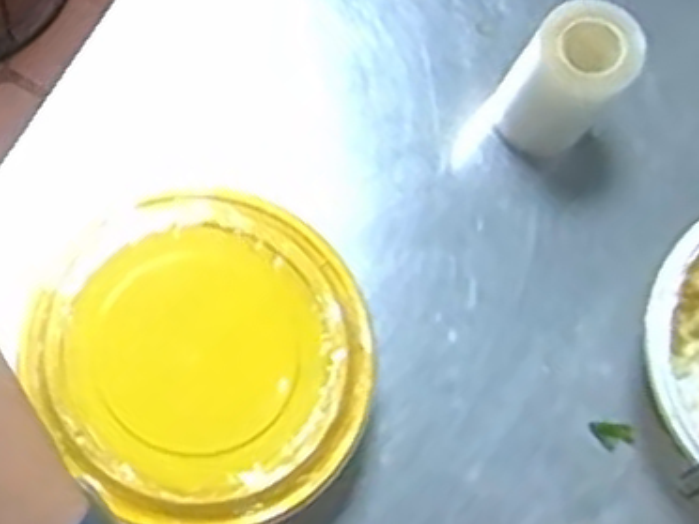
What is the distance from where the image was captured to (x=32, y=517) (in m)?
0.413

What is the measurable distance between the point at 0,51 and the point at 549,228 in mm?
998

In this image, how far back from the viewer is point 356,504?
0.604 m

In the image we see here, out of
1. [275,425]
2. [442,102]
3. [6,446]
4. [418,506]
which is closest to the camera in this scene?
[6,446]

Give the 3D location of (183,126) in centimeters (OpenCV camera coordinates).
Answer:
(-9.8, -8.0, 68.1)

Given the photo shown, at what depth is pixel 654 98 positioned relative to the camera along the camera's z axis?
2.326 ft

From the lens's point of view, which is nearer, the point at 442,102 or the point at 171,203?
the point at 171,203

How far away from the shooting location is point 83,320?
54.5cm

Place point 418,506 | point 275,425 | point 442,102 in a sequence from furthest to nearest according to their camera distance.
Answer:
point 442,102, point 418,506, point 275,425

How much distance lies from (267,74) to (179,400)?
0.755 feet

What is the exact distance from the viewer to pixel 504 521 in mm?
616

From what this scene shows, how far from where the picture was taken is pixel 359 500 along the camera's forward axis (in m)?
0.605

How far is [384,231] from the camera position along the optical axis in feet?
2.137

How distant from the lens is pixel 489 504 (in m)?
0.616

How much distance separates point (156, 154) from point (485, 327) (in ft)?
0.701

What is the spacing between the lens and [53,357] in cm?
53.5

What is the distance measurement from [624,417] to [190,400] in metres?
0.238

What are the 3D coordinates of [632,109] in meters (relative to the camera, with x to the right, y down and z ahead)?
(0.156, -0.085, 0.705)

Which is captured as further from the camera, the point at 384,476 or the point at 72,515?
the point at 384,476

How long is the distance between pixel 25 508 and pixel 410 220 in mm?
309

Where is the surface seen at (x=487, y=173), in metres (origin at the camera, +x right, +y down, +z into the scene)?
(0.074, -0.048, 0.668)

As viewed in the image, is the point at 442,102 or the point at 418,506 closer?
the point at 418,506

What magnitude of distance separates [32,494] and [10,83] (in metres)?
1.125
